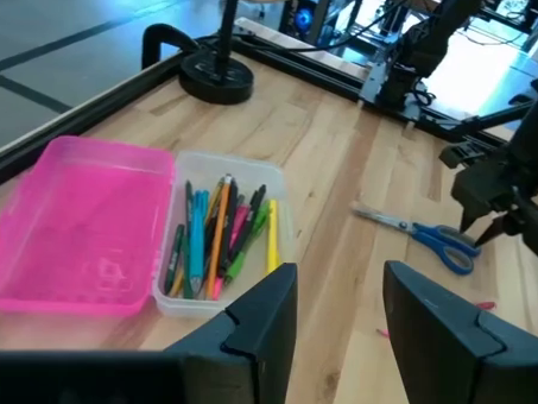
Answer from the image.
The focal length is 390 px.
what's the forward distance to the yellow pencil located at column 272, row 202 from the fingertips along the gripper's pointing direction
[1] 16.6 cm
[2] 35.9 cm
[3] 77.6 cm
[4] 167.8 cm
2
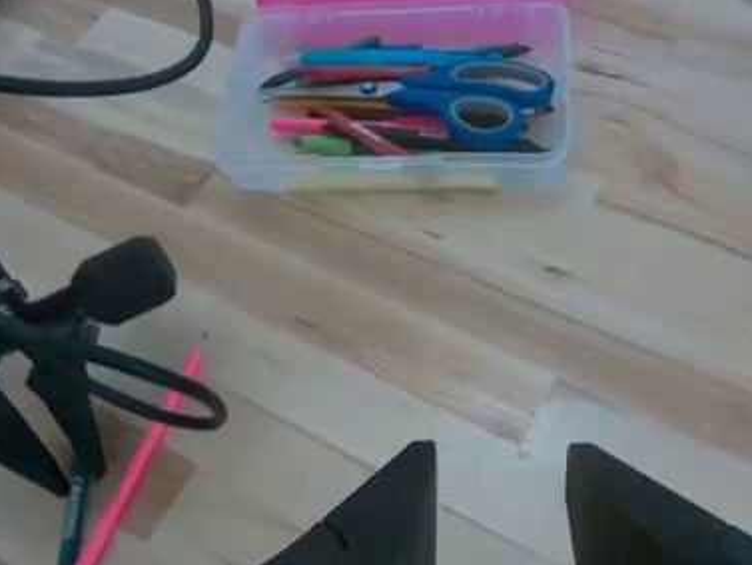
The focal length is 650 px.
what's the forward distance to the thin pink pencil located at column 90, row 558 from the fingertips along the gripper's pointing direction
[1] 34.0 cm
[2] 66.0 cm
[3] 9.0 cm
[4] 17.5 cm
4
